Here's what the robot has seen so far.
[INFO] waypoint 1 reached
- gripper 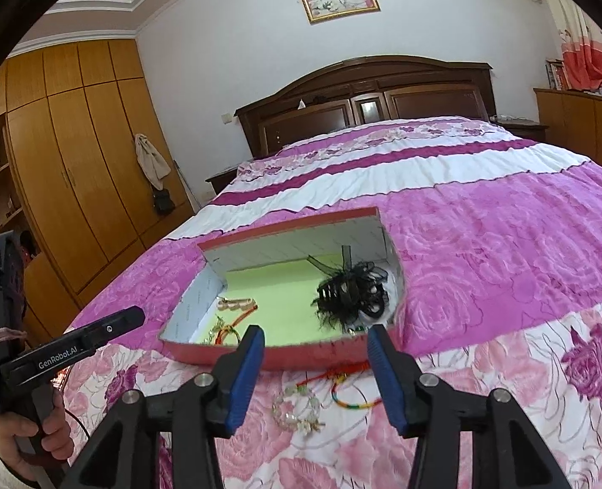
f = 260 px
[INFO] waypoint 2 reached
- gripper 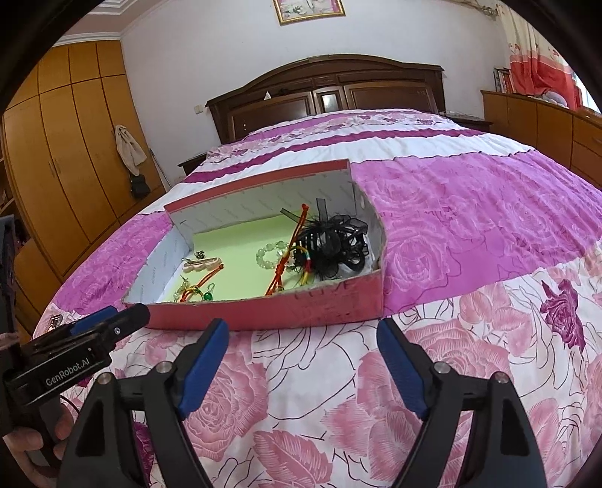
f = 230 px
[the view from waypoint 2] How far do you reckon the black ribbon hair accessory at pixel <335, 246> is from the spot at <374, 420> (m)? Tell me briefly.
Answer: ~0.145 meters
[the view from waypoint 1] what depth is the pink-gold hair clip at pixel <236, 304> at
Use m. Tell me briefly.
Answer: That's 0.348 meters.
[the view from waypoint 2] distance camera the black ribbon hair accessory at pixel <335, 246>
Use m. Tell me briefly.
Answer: Approximately 0.205 meters.
